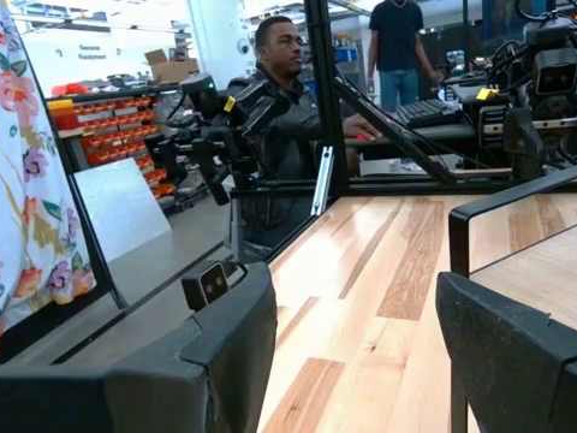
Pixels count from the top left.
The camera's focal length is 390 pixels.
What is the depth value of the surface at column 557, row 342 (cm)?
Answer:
Approximately 6.0 centimeters.
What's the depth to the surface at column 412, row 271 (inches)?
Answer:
Approximately 17.4 inches.
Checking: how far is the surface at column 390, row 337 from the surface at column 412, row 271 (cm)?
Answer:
Approximately 11.6 centimeters.
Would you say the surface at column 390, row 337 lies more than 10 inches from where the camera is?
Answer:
Yes.
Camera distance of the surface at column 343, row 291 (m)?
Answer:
Approximately 0.435 meters.
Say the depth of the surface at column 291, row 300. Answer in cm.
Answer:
Approximately 43.9 centimeters.
